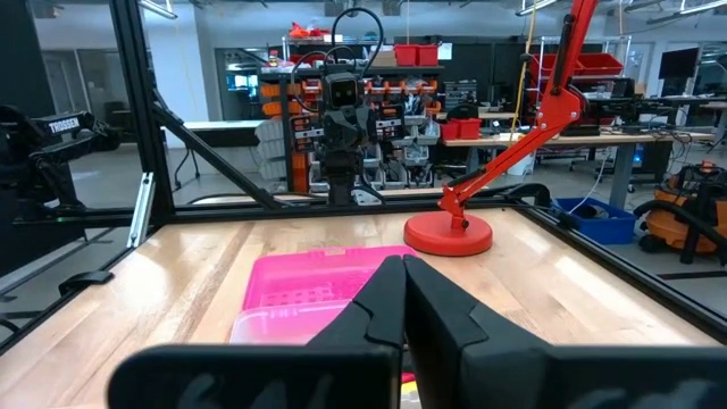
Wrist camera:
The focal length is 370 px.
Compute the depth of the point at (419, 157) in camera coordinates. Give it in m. approx. 2.157 meters
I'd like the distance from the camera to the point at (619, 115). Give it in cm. approx. 293.9 centimeters
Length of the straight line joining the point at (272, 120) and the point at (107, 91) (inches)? approx. 113.1 inches
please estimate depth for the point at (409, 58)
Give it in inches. approx. 81.2 inches
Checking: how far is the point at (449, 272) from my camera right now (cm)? approx. 50.1 centimeters
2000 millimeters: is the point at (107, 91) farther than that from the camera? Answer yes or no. yes
